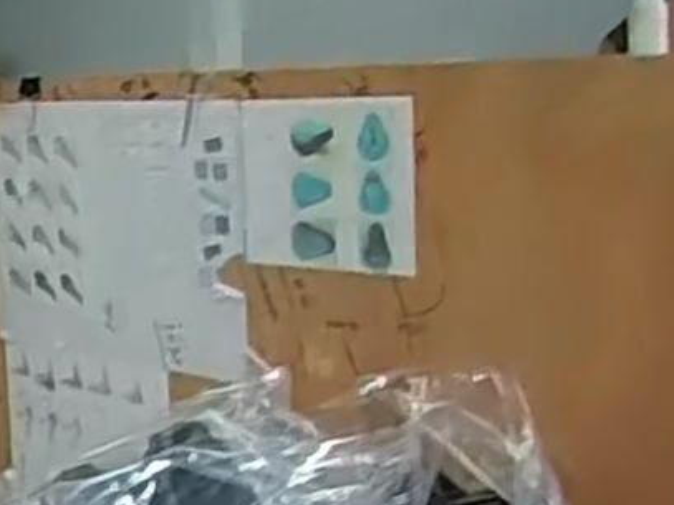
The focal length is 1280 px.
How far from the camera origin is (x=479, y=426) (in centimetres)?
99.9

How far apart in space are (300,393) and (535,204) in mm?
322

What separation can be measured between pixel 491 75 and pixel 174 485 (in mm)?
458

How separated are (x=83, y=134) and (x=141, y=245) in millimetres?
137

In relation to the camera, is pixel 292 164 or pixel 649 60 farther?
pixel 292 164

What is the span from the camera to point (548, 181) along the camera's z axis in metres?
1.10

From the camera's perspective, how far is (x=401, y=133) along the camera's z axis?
113.4 centimetres

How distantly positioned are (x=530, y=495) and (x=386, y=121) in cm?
35.5

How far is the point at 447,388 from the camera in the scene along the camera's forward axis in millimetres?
1018

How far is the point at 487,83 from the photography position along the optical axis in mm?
1083

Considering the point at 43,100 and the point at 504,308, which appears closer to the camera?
the point at 504,308

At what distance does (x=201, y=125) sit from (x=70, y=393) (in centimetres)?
40.9

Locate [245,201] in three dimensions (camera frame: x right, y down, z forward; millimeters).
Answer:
(-90, -50, 1254)

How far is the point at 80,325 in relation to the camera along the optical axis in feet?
4.74

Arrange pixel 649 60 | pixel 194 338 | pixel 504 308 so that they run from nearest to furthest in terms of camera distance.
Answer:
1. pixel 649 60
2. pixel 504 308
3. pixel 194 338

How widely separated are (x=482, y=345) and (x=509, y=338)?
25 mm

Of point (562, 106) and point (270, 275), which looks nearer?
point (562, 106)

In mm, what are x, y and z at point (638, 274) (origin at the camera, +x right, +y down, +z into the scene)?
(247, 18, 1088)

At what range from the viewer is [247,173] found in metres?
1.24

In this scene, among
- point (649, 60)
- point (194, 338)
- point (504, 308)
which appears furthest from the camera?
point (194, 338)

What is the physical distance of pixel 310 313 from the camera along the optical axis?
125.0cm

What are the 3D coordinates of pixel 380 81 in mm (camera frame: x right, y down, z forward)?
(37, -149, 1136)

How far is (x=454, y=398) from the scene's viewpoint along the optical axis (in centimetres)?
101.7
